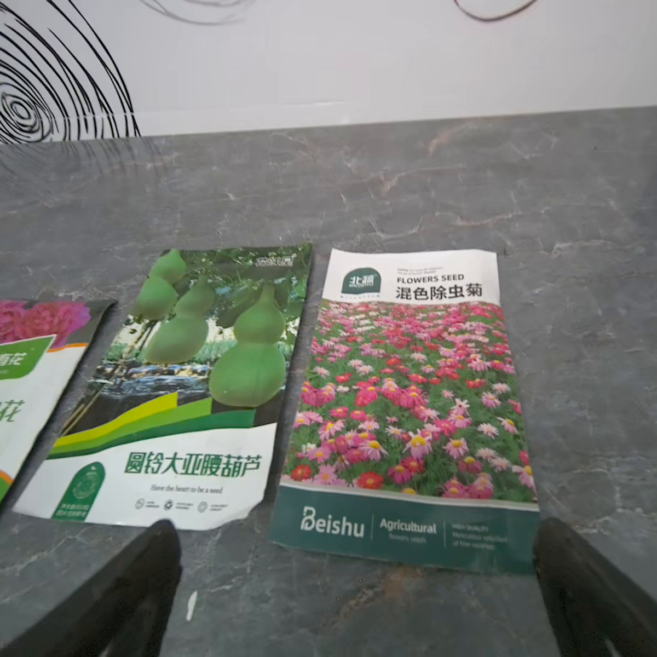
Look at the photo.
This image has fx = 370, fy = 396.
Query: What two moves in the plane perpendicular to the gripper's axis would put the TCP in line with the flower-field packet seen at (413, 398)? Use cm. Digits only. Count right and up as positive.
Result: [2.7, -2.8]
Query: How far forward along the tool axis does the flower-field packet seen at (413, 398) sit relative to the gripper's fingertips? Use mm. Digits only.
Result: 93
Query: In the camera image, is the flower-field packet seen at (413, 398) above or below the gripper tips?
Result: above
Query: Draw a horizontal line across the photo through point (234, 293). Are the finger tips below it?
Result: yes
